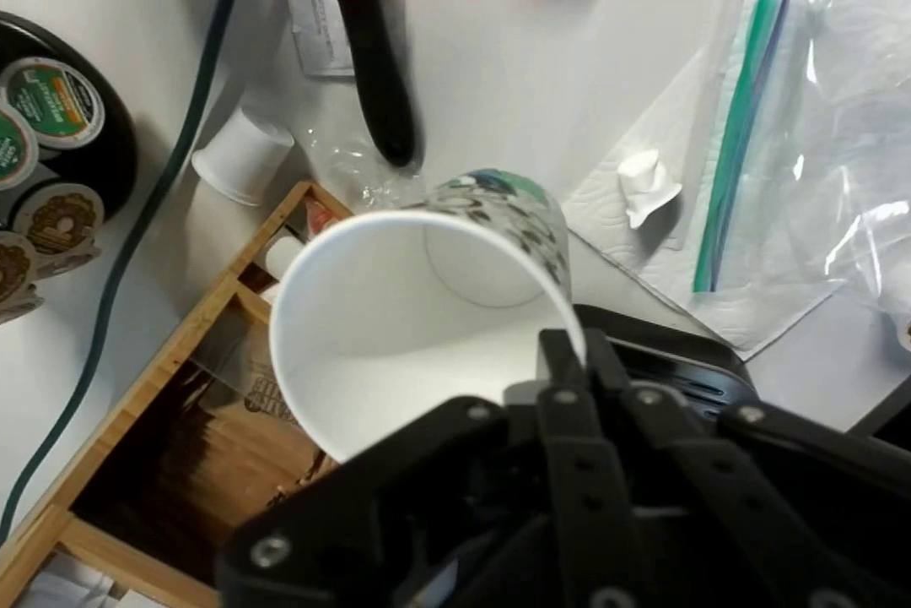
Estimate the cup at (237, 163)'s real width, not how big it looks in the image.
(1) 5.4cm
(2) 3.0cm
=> (1)
